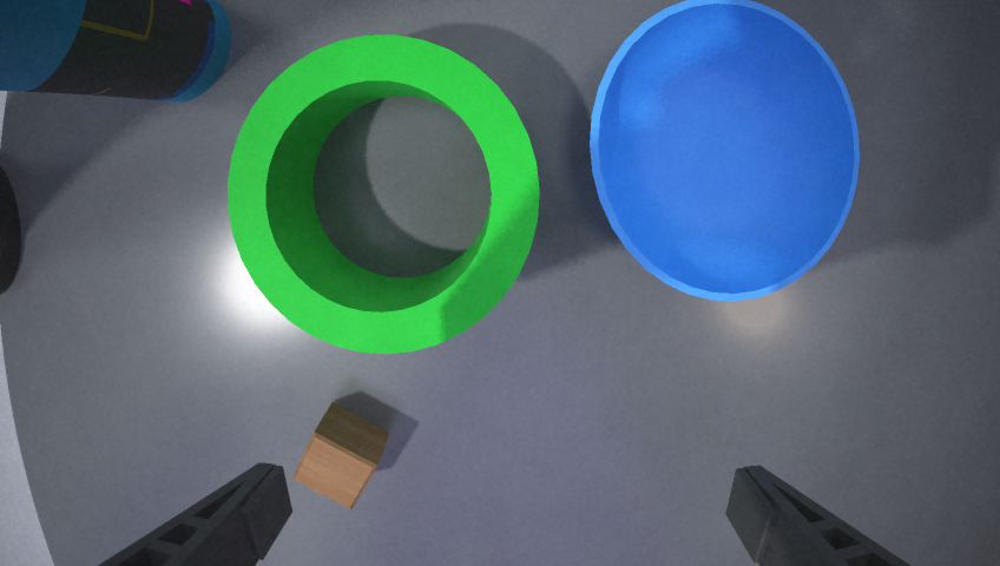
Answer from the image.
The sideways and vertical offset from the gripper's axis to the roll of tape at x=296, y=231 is 80 mm left and 51 mm up.
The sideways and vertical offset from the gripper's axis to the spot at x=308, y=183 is 83 mm left and 69 mm up.
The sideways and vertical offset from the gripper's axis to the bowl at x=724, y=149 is 91 mm right and 85 mm up.
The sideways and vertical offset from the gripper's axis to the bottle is 124 mm left and 118 mm up.
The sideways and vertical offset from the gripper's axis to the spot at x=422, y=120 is 36 mm left and 93 mm up.
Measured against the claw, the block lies left.
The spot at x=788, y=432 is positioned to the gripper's right.
